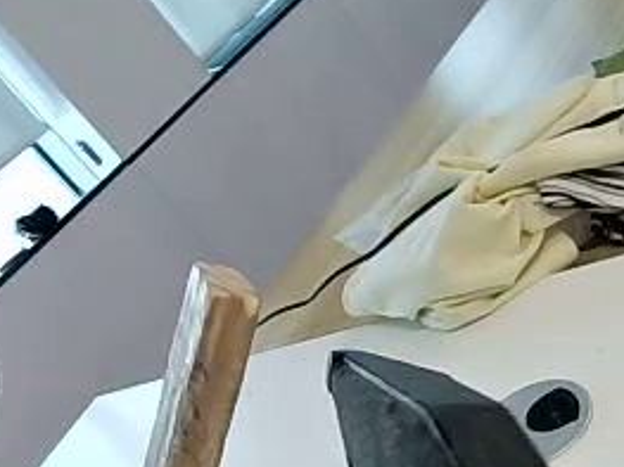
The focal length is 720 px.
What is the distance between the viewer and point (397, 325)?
55.5 cm

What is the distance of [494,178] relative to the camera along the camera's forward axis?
0.51 metres

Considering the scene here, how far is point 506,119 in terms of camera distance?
0.56 m

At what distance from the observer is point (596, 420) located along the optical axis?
0.36 m

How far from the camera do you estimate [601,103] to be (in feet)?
1.72

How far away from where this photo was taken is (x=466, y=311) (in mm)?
485

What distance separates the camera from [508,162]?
19.92 inches

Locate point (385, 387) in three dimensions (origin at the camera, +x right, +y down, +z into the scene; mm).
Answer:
(8, 17, 84)

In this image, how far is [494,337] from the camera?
46.6cm

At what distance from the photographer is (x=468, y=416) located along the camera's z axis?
74 mm
